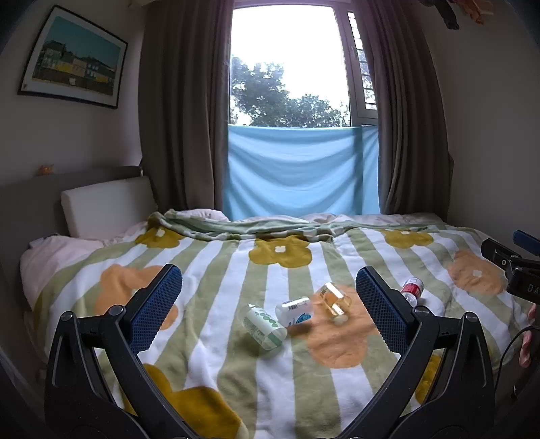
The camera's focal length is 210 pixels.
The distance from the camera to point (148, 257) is 76.1 cm.
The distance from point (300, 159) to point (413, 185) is 70.0 cm.
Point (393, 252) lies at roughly 72.9 cm from the camera.
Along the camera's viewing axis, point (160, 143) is 110.1 cm out.
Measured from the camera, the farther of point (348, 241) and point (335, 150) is point (335, 150).
